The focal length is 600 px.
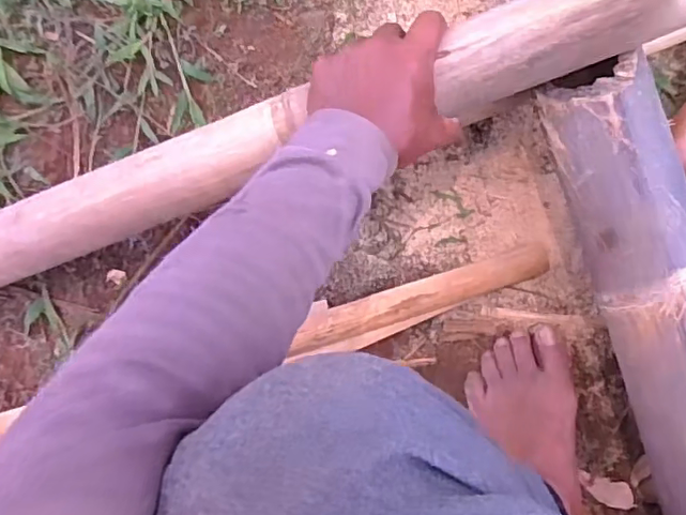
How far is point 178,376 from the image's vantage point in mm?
285

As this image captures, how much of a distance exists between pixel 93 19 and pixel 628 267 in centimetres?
58.2

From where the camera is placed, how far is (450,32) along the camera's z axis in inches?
17.06

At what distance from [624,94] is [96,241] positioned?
0.472 m

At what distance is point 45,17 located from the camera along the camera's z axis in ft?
2.185

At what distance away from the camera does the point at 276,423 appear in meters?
0.230

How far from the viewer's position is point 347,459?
0.214m

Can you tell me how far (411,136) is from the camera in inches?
16.94

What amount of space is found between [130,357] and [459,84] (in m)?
0.291

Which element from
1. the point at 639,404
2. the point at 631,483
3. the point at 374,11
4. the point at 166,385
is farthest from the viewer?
the point at 374,11

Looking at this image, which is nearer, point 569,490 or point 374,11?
point 569,490

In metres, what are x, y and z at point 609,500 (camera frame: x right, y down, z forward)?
(0.257, 0.230, 0.553)

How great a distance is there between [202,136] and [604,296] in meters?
0.351

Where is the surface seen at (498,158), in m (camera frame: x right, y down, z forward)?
(0.162, -0.102, 0.590)

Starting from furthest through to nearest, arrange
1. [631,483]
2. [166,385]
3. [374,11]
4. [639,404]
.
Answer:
1. [374,11]
2. [631,483]
3. [639,404]
4. [166,385]

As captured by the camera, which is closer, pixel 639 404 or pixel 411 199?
pixel 639 404

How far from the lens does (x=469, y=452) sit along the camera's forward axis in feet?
0.890

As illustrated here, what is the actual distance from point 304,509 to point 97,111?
1.835ft

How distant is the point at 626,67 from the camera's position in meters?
0.433

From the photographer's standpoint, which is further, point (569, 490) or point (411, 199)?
point (411, 199)

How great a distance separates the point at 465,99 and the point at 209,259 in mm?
234

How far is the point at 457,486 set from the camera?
0.823 feet

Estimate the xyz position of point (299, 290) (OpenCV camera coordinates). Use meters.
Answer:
(-0.022, 0.017, 0.346)
